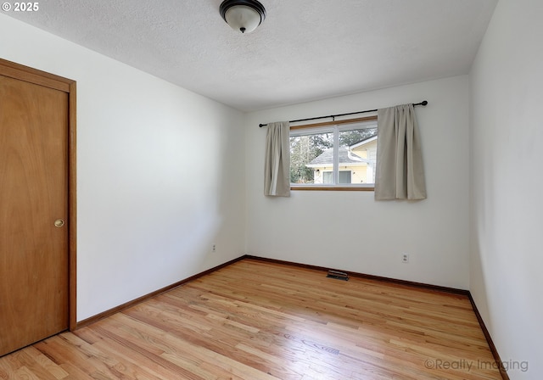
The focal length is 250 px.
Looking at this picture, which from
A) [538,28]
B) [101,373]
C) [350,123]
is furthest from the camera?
[350,123]

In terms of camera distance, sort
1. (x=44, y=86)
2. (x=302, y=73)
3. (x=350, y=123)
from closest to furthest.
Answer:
(x=44, y=86), (x=302, y=73), (x=350, y=123)

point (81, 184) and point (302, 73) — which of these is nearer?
point (81, 184)

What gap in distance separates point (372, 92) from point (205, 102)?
2352 mm

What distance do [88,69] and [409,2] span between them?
273 cm

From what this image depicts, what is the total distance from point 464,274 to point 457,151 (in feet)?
4.73

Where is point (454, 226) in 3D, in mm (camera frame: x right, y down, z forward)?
(2166, 437, 2973)

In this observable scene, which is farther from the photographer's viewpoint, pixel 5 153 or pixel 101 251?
pixel 101 251

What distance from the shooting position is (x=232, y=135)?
4.20 metres

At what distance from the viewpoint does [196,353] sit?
1.92 meters

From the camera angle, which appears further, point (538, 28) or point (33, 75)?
point (33, 75)

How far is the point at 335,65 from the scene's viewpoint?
269cm

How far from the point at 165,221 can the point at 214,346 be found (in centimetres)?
161

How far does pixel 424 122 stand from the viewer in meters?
3.13

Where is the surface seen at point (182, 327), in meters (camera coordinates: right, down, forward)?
(-0.80, 1.25, 2.27)

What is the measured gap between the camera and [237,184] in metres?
4.33

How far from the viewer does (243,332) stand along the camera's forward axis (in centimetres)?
219

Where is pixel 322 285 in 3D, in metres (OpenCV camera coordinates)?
(0.66, 1.23, 3.24)

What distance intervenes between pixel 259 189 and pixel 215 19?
2.78 metres

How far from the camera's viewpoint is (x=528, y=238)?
1281 mm

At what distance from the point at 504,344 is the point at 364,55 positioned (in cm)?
255

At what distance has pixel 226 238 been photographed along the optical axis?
407 centimetres

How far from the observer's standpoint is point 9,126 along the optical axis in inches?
74.0
